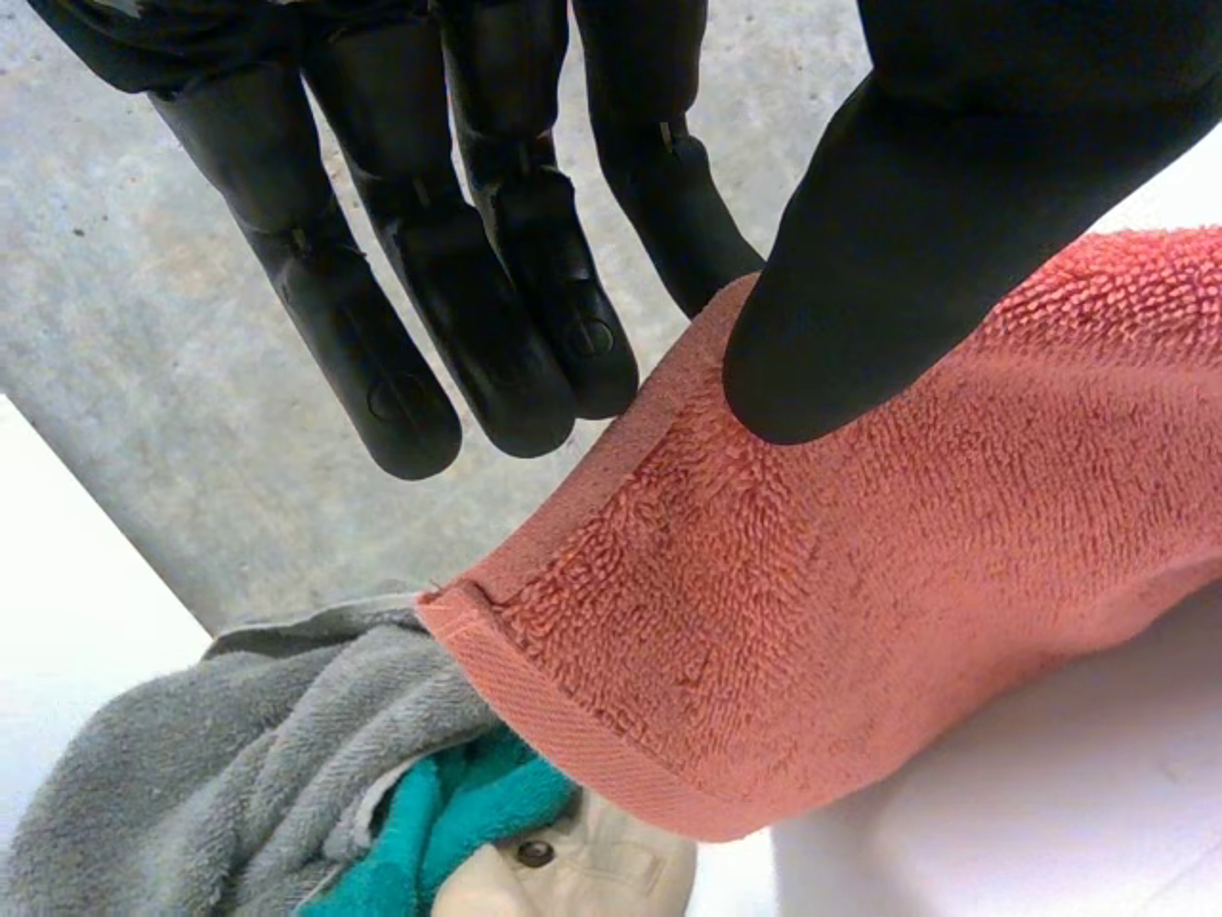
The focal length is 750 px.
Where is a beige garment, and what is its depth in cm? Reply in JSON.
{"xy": [594, 870], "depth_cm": 29.7}
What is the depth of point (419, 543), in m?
0.69
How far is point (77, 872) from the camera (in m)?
0.30
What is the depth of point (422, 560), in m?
0.69
